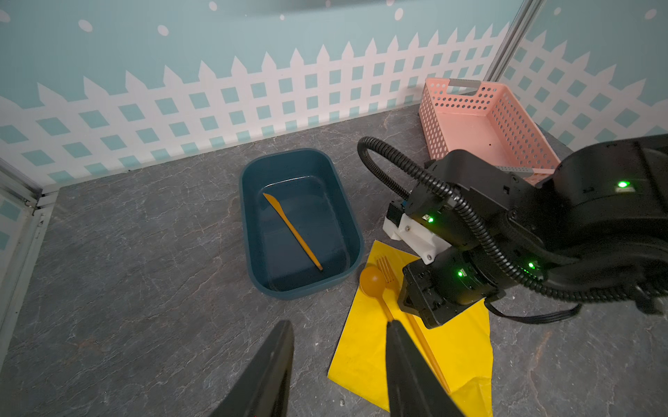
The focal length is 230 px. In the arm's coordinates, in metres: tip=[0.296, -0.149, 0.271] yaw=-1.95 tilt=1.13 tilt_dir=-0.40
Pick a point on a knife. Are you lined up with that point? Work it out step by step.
Knife: at (291, 231)
Going straight down, the gripper lands at: (328, 378)
Offset right in the picture ≈ -0.070 m
Offset up in the picture ≈ 0.198 m
Picture right, in the arm's axes = (cos(yaw), sin(yaw)) = (cos(-1.95), sin(-1.95)) = (-0.370, -0.929)
Picture up, in the arm's axes = (-sin(yaw), cos(yaw)) = (0.929, -0.370)
Move = offset right · picture right + offset up · picture up = -0.070 · (-0.370, -0.929) + 0.198 · (0.929, -0.370) = (0.210, -0.008) m
New position = tip + move = (0.296, -0.149) + (0.210, -0.008) = (0.506, -0.157) m
Distance to move = √(0.210² + (-0.008)²) = 0.210 m
Lined up (within 0.02 m)? 0.210 ≥ 0.02, so no
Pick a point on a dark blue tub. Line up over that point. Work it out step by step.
Dark blue tub: at (255, 248)
Going straight down, the gripper lands at: (328, 378)
Offset right in the picture ≈ -0.114 m
Offset up in the picture ≈ 0.148 m
Picture right, in the arm's axes = (cos(yaw), sin(yaw)) = (cos(-1.95), sin(-1.95)) = (-0.370, -0.929)
Picture up, in the arm's axes = (-sin(yaw), cos(yaw)) = (0.929, -0.370)
Move = offset right · picture right + offset up · picture up = -0.114 · (-0.370, -0.929) + 0.148 · (0.929, -0.370) = (0.180, 0.051) m
New position = tip + move = (0.296, -0.149) + (0.180, 0.051) = (0.476, -0.098) m
Distance to move = √(0.180² + 0.051²) = 0.187 m
Already lined up (within 0.02 m)? 0.187 ≥ 0.02, so no
